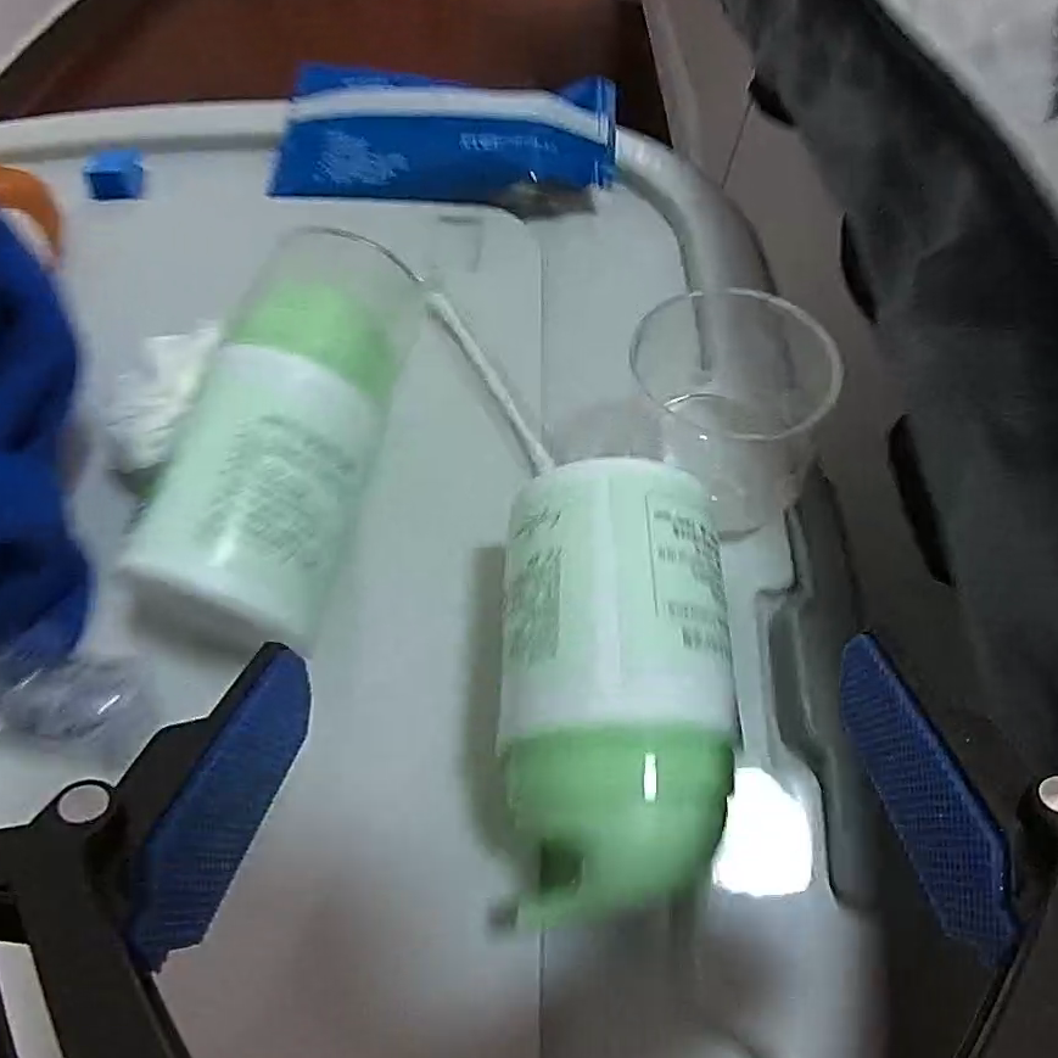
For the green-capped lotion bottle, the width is 1.7 in.
